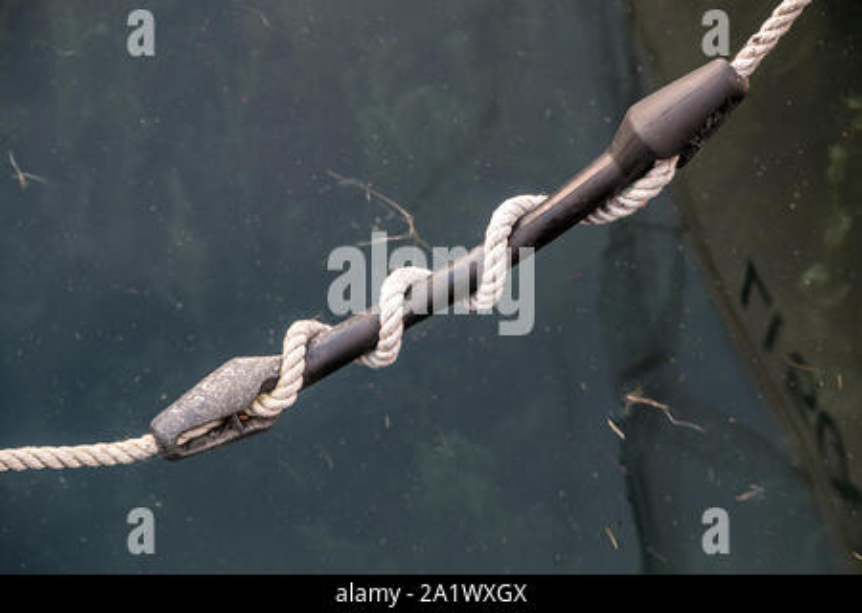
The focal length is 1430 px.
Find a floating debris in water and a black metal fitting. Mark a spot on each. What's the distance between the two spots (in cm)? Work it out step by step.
Floating debris in water: at (659, 407), depth: about 130.2 cm
Black metal fitting: at (451, 284), depth: about 92.3 cm
Difference in the image plane: about 22.3 cm
Depth difference = 130.2 - 92.3 = 37.9 cm
Straight-line distance = sqrt(difference in the image plane^2 + depth difference^2) = sqrt(22.3^2 + 37.9^2) = 44.0 cm
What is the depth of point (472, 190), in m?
1.308
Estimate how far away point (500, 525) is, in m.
1.323
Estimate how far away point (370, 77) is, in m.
1.302
